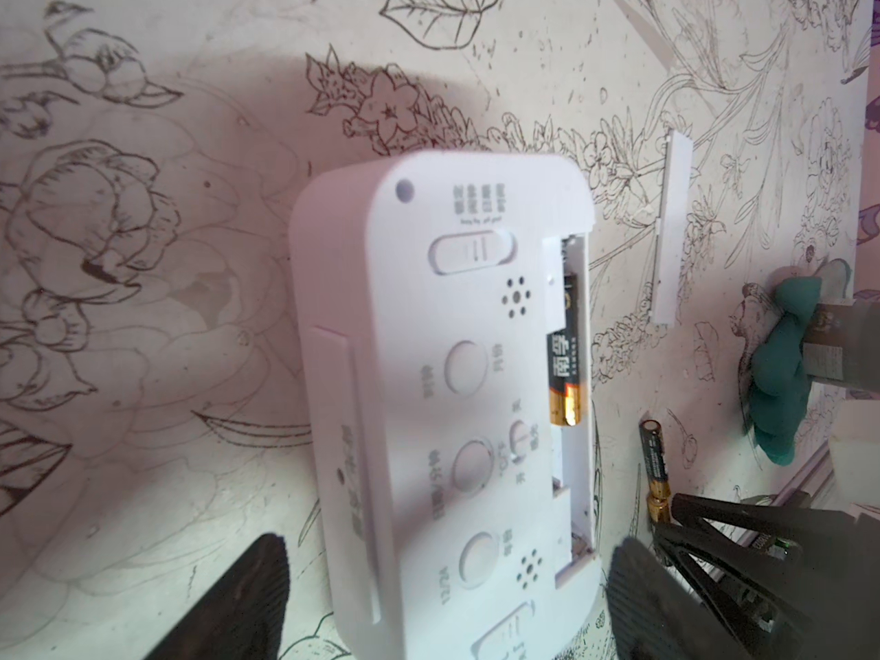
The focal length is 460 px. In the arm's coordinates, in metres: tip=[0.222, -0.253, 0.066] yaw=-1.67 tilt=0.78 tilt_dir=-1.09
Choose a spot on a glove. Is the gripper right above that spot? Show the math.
Glove: at (778, 361)
Going straight down, the gripper lands at: (424, 542)
Error right in the picture ≈ 0.338 m
Error up in the picture ≈ -0.008 m, after correcting for the viewing angle (in raw pixels, the point is above the landing spot)
Picture right, in the arm's axes = (cos(yaw), sin(yaw)) = (cos(-1.67), sin(-1.67)) = (-0.099, -0.995)
Picture up, in the arm's axes = (-sin(yaw), cos(yaw)) = (0.995, -0.099)
Move = error right × picture right + error up × picture up = 0.338 × (-0.099, -0.995) + (-0.008) × (0.995, -0.099) = (-0.041, -0.336) m
Goal = tip + move = (0.222, -0.253) + (-0.041, -0.336) = (0.181, -0.589) m
Length of the move = √((-0.041)² + (-0.336)²) = 0.338 m
Lined up (within 0.02 m)? 0.338 ≥ 0.02, so no
